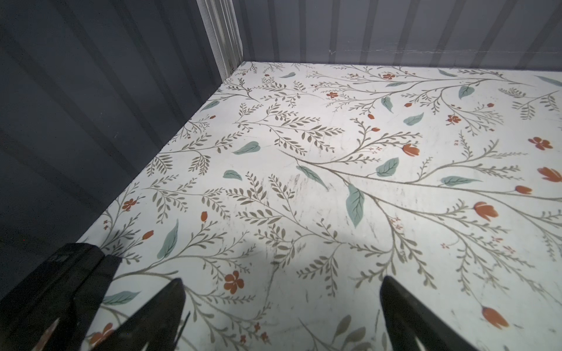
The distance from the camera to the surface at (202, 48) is 37.1 centimetres.
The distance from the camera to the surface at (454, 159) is 18.7 centimetres.
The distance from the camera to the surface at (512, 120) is 20.8 centimetres.
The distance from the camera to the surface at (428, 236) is 14.7 centimetres.
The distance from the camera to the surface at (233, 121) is 26.8 centimetres.
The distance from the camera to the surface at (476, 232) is 14.5 centimetres.
